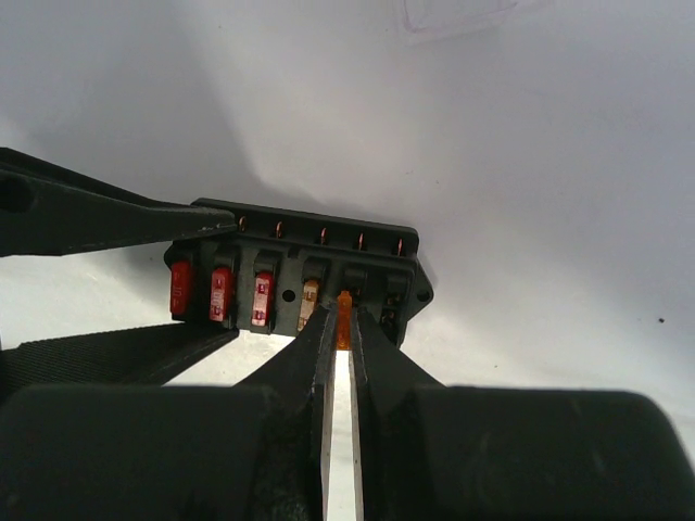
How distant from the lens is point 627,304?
0.593 ft

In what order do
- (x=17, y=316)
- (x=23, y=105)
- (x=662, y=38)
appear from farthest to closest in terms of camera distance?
(x=17, y=316)
(x=23, y=105)
(x=662, y=38)

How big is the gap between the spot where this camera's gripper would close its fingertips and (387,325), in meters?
0.022

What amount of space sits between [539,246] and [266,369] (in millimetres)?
132

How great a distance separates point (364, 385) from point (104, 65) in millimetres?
163

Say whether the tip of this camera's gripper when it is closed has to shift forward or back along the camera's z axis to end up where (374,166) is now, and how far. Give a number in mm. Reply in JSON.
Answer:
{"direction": "forward", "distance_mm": 20}

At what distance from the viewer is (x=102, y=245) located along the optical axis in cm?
10.9

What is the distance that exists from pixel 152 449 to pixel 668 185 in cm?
19.7

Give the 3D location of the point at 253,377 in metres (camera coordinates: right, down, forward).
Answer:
(-0.019, 0.022, 0.084)

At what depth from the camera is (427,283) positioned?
0.173m

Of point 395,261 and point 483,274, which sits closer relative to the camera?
point 395,261

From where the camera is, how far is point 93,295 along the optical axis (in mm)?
199

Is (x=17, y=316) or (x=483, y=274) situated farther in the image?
(x=17, y=316)

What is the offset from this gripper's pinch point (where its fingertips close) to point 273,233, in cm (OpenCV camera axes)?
(-2.4, -2.9, 1.5)

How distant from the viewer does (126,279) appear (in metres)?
0.194

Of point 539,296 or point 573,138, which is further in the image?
point 539,296

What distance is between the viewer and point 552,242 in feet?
0.571

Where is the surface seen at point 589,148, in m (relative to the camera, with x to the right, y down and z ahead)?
(0.091, -0.044, 0.161)

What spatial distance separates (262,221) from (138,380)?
7.0 cm

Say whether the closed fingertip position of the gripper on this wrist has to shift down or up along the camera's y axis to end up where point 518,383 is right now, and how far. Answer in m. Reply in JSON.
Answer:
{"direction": "down", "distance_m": 0.038}

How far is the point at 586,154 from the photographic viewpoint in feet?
0.532

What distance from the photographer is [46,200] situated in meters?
0.094

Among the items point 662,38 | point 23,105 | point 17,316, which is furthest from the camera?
point 17,316

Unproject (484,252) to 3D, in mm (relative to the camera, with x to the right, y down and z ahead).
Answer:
(56, -5, 177)

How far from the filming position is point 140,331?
0.155 m

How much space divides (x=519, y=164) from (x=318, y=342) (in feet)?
0.364

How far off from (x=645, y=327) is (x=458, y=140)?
116mm
